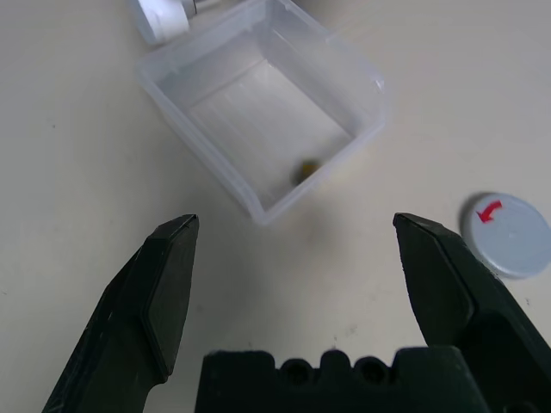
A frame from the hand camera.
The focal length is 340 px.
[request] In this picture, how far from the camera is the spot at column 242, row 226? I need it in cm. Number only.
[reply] 19.3
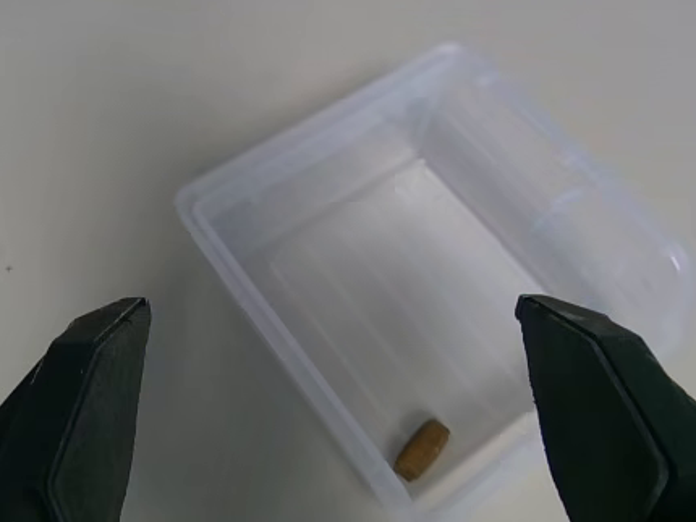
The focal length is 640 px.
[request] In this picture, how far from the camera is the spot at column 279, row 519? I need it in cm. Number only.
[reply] 17.2
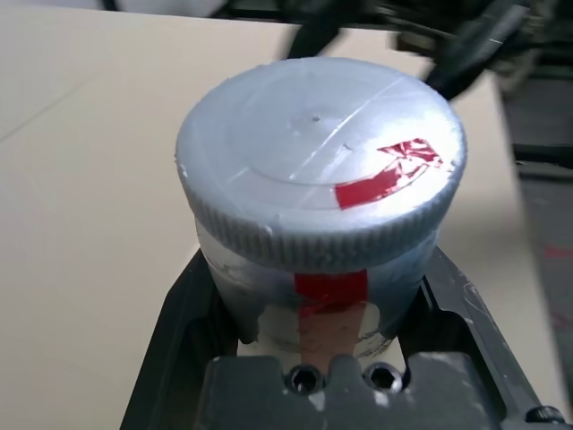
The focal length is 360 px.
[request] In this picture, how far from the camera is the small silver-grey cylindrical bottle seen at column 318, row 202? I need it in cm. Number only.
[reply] 5.8
